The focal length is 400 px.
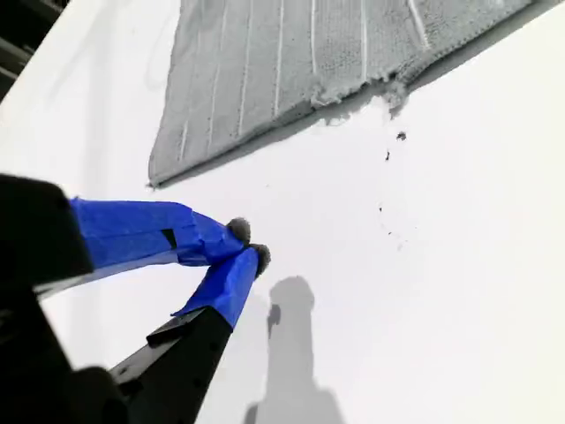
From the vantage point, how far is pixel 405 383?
117 mm

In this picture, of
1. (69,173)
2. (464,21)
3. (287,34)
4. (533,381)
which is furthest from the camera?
(69,173)

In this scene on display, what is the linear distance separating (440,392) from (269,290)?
73 mm

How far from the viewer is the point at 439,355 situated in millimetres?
113

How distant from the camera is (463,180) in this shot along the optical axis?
124 millimetres

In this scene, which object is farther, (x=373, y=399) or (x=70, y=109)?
(x=70, y=109)

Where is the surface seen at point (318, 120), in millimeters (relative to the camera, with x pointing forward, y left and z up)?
(173, -14, 39)

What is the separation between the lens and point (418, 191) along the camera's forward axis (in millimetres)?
132

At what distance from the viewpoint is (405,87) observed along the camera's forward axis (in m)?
0.147

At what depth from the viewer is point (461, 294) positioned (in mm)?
115

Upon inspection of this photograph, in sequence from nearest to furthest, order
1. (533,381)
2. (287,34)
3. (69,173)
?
1. (533,381)
2. (287,34)
3. (69,173)

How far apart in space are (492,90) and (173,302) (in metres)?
0.163

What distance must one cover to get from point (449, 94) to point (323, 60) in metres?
0.060

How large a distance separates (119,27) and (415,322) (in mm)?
416

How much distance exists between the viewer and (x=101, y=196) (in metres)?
0.307

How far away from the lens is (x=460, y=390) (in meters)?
0.108

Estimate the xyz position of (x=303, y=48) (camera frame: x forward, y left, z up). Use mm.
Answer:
(186, -8, 76)

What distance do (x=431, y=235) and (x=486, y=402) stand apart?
0.156 ft

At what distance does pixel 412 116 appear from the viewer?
0.142m

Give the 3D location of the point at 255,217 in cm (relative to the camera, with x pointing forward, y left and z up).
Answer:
(18.0, 1.4, -0.3)

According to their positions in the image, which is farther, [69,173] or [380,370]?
[69,173]

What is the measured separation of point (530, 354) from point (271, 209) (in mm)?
107

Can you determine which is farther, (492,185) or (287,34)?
(287,34)
